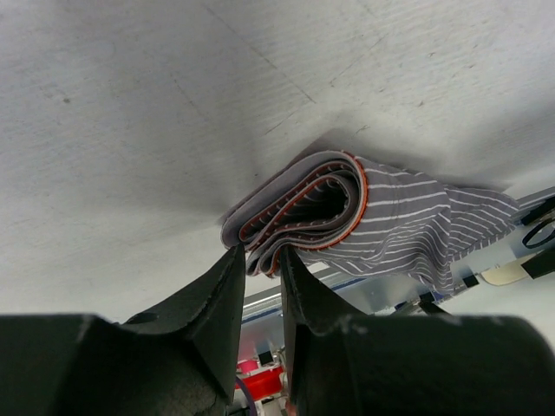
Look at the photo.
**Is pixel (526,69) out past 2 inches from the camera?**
Yes.

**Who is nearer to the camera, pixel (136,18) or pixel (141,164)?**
Pixel (136,18).

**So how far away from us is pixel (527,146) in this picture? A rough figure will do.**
Roughly 8 inches.

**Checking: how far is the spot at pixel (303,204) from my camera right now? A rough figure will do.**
Roughly 6 inches.

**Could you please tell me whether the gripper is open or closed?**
The gripper is partly open, with a narrow gap between its two fingers.

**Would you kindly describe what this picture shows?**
A black two-fingered gripper is positioned at a bunched, striped grey piece of fabric with reddish-orange trim on a pale, scuffed surface, with some clear plastic and small colourful items visible near the bottom and right.

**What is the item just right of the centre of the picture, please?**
A folded grey striped cloth item with reddish-orange edging

